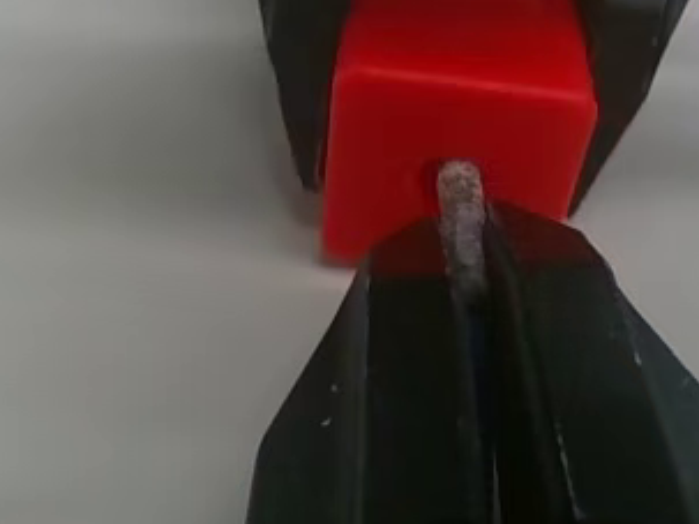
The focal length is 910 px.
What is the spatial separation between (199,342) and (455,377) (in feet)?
0.17

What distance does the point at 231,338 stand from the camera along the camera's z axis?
0.379 ft

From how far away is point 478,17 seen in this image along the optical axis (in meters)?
0.11

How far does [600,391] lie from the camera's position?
0.07 meters

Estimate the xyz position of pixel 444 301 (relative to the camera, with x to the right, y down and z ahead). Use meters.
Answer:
(0.008, 0.003, 0.075)

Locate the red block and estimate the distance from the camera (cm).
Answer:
[457, 91], 10.4 cm

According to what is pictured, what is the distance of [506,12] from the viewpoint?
0.11m

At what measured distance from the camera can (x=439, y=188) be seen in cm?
10.9

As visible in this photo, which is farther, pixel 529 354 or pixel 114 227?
pixel 114 227

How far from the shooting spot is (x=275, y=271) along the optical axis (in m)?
0.12

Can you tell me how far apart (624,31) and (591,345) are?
0.175 feet

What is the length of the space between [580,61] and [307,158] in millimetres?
39

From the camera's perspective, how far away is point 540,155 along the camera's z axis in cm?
10.9

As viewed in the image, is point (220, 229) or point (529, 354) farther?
point (220, 229)

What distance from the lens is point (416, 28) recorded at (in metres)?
0.11

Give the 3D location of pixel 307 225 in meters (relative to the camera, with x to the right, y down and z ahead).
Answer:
(-0.006, -0.005, 0.128)
